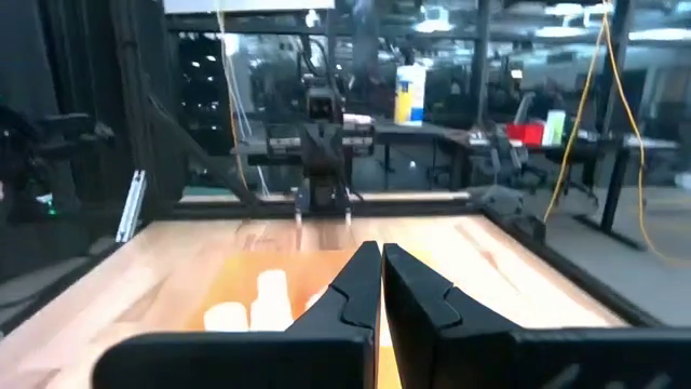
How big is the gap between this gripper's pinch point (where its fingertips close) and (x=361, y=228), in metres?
0.630

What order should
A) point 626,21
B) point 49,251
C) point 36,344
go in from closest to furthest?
1. point 36,344
2. point 49,251
3. point 626,21

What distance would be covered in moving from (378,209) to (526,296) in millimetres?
401

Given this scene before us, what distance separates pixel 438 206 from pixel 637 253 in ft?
8.611

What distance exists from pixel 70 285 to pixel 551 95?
4.061 meters

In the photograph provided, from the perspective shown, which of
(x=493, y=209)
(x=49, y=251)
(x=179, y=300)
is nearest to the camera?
(x=179, y=300)

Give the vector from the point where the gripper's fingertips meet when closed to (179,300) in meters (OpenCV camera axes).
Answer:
(-0.244, 0.124, 0.358)

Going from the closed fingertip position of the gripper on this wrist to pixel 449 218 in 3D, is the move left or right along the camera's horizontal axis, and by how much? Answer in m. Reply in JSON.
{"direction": "right", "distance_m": 0.212}

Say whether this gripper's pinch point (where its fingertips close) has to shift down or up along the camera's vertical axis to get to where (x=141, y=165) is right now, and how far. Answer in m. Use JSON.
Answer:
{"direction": "up", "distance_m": 0.081}

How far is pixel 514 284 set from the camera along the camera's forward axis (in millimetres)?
522

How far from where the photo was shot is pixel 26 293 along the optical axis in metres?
0.456

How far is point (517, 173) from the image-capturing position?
344.3cm

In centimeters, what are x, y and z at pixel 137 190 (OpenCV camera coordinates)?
(-44.3, -1.0, 71.3)

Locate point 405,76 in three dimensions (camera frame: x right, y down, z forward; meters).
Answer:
(0.200, -0.451, 1.318)

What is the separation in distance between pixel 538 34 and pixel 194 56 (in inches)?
131.01

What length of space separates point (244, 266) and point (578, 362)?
1.504 ft

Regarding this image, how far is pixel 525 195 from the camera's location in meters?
3.473

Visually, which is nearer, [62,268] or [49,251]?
[62,268]

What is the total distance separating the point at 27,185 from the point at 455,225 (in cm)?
89.9

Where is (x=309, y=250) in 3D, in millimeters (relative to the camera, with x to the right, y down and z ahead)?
(-78, 99, 634)

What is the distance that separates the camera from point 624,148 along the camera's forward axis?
2.769m

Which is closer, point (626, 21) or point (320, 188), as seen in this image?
point (320, 188)

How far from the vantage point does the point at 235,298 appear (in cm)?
42.7

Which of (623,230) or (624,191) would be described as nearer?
(623,230)

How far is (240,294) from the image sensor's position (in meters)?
0.444

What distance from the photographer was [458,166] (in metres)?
3.113

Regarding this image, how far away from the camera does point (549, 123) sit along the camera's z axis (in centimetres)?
262.4
